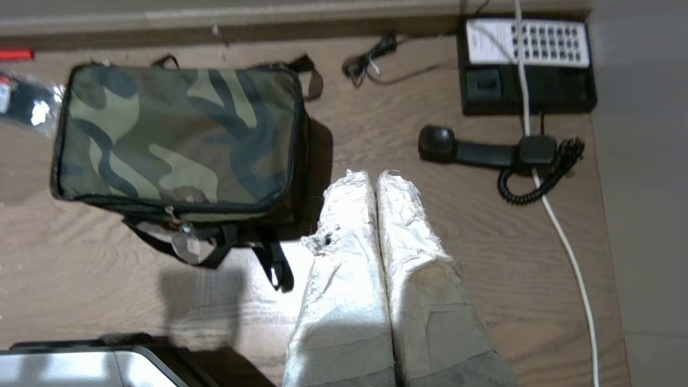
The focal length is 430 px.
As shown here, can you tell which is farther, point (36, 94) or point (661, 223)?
point (36, 94)

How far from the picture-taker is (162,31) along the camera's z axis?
75.0 centimetres

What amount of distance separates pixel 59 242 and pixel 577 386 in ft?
2.760

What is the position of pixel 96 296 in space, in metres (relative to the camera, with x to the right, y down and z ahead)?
(-0.400, 0.165, 0.677)

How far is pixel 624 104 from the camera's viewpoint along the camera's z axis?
0.636 meters

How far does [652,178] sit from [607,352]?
0.852ft

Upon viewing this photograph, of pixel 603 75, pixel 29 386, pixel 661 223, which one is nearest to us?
pixel 29 386

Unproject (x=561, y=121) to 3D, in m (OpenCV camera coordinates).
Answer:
(0.360, -0.119, 0.724)

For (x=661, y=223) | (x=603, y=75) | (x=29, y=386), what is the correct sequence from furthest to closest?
(x=603, y=75) → (x=661, y=223) → (x=29, y=386)

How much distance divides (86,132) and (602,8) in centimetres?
77.9

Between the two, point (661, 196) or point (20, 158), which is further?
point (20, 158)

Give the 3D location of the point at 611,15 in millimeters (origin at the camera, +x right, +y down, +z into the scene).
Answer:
(406, -270, 670)

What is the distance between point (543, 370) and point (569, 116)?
0.409m

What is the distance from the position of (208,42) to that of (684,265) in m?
0.787

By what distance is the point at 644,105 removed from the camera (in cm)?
59.3

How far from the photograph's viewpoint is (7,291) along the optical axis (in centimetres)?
68.5

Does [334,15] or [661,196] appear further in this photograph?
[334,15]

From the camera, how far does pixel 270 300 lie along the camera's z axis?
66.4 centimetres

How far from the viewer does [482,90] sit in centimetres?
69.9

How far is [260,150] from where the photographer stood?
55.1 cm

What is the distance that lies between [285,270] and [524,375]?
38.7cm

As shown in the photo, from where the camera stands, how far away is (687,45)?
1.691 ft

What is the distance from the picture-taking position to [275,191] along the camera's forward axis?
536 mm
